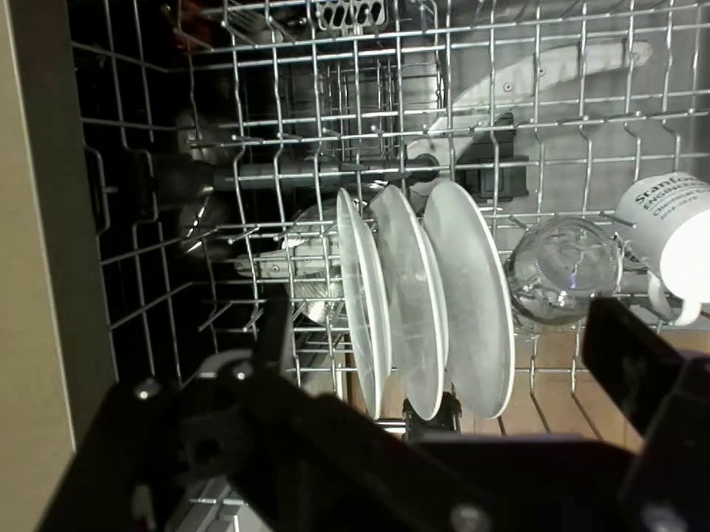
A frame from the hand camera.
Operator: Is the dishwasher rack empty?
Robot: No, it holds dishes.
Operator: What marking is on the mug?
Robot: The mug has dark printed lettering on its side.
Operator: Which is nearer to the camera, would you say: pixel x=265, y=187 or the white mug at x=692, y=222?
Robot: Going with the white mug at x=692, y=222.
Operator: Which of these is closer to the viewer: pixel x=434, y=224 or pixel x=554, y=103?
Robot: It looks like pixel x=434, y=224 is nearer.
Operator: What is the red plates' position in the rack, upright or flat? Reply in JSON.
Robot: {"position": "upright", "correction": "the plates are white, not red"}
